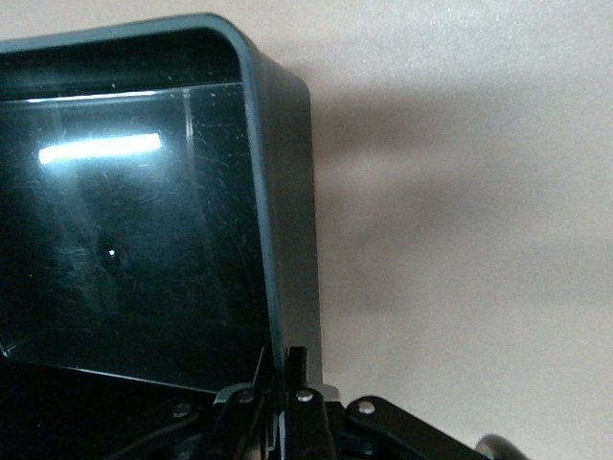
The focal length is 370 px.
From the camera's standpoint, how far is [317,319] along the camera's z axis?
0.217m

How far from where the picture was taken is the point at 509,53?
0.564 ft

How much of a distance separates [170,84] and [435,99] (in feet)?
0.471

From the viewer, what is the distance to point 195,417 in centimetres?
10.8

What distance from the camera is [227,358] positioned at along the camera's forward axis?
27.1cm

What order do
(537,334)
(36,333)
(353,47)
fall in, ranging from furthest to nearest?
(36,333)
(537,334)
(353,47)

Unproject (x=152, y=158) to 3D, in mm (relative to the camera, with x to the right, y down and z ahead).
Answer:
(-98, -46, 232)

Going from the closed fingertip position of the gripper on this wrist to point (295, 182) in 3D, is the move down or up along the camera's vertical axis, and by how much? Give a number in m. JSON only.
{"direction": "up", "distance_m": 0.080}

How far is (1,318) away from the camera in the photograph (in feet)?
1.015

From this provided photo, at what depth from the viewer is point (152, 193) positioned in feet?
0.791

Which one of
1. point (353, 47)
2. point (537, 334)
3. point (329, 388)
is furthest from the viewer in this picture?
point (537, 334)

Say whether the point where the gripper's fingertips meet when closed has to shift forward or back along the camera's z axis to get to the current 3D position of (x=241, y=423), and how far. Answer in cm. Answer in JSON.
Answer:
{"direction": "back", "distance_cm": 6.2}

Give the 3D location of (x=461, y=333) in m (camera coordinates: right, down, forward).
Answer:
(0.096, 0.064, 0.232)

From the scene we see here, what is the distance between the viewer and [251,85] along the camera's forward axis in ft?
0.342

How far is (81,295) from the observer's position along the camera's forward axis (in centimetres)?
28.8

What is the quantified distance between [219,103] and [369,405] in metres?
0.173

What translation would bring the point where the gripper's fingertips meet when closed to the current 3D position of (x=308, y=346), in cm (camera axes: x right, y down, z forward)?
(1.1, -0.2, 2.4)

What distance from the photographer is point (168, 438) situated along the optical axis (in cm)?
10.0

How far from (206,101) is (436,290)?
176 millimetres

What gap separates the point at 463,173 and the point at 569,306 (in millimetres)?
98

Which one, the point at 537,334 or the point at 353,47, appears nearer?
the point at 353,47

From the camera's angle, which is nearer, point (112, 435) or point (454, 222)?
point (112, 435)

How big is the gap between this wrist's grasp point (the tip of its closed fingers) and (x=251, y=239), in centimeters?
9.5

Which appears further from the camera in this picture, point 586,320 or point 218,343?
point 218,343

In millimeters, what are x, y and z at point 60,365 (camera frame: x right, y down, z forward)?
(-209, 113, 310)

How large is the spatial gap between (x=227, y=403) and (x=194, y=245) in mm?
150

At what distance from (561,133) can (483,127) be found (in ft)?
0.117
